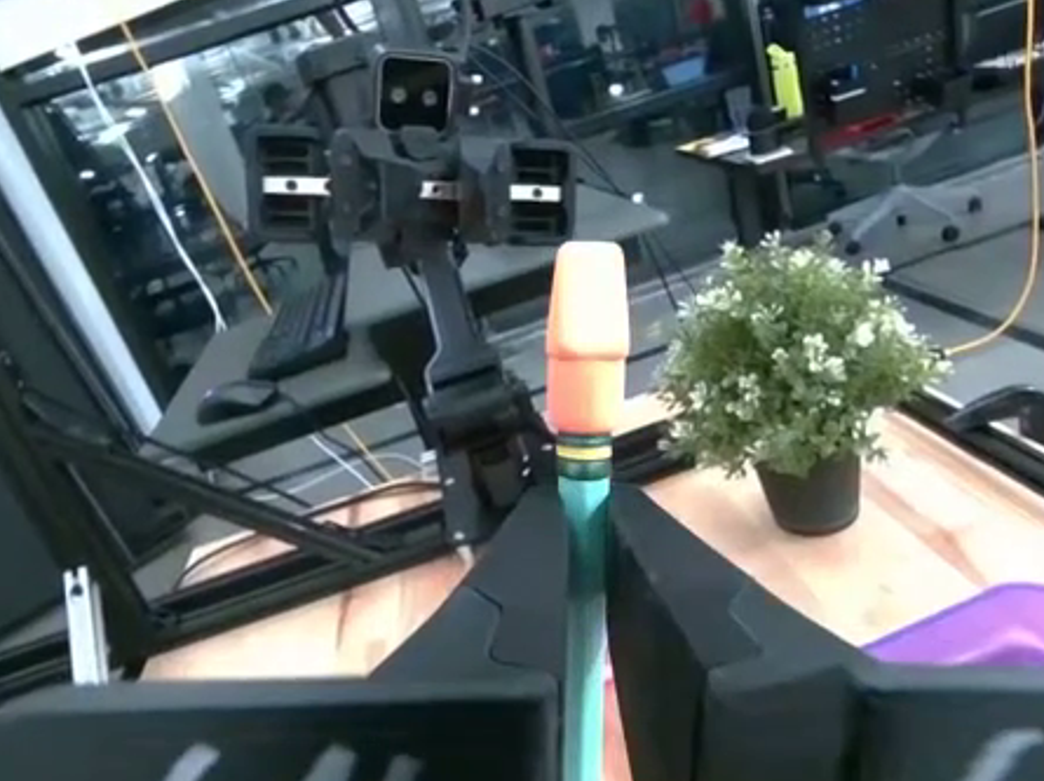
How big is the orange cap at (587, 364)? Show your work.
Physical span: about 2.6 cm
Edge pixels: (587, 242), (587, 432)
Apparent span = 432 - 242 = 190 px
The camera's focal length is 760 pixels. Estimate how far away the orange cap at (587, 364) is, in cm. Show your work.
Depth = focal length * physical span / apparent span = 760 * 2.6 / 190 = 10.4 cm
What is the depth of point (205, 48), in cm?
323.4
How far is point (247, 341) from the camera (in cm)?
135.6
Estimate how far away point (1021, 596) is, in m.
0.422
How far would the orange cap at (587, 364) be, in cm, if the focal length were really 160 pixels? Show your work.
Depth = focal length * physical span / apparent span = 160 * 2.6 / 190 = 2.2 cm
